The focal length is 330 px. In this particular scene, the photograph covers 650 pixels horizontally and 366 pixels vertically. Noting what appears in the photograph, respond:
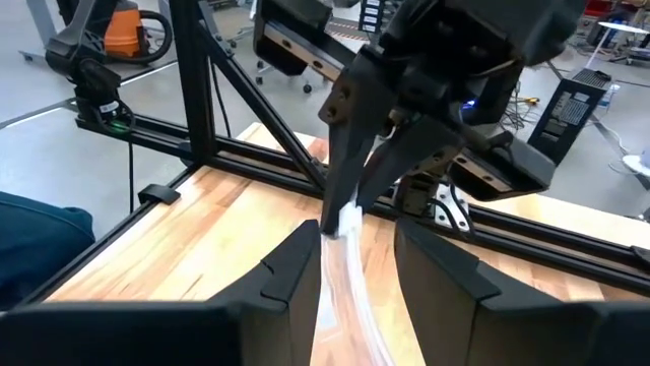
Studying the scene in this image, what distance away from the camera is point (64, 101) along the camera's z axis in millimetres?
2173

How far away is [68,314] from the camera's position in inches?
1.36

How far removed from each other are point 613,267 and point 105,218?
5.381 feet

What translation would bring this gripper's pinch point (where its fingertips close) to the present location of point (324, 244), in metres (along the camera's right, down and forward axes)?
(-0.010, 0.012, 0.053)

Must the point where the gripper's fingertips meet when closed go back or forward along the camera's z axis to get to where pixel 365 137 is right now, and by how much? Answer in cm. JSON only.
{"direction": "forward", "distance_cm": 5.7}

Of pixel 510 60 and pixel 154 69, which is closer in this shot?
pixel 510 60

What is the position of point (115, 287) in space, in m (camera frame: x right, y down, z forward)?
(-0.238, 0.121, 0.374)

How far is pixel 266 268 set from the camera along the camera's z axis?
0.071 m

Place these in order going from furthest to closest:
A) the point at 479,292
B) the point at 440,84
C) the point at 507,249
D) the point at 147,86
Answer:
the point at 147,86, the point at 507,249, the point at 440,84, the point at 479,292

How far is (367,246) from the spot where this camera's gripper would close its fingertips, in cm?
36.5

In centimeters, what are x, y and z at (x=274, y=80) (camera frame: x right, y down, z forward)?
(-43.1, -90.0, 294.1)

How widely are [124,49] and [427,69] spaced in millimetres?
3159

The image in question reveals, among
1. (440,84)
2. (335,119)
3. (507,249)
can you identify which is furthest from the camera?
(507,249)

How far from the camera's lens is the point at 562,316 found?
1.58 inches

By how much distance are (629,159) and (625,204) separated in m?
0.634

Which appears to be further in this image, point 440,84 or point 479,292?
point 440,84

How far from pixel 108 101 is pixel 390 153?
0.616 meters

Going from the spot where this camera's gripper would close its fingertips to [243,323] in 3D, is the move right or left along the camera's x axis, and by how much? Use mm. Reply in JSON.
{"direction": "left", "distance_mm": 20}

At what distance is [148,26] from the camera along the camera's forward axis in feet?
9.950

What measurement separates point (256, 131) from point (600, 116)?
3522mm

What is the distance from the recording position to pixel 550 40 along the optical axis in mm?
128

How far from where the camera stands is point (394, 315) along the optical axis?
380mm

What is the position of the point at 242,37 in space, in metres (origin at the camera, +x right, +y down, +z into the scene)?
(-0.875, -1.565, 3.556)

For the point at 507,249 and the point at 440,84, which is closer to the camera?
the point at 440,84

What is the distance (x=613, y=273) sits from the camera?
444mm

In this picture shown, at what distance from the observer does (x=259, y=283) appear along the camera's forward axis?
0.213 ft

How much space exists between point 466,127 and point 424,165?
30 mm
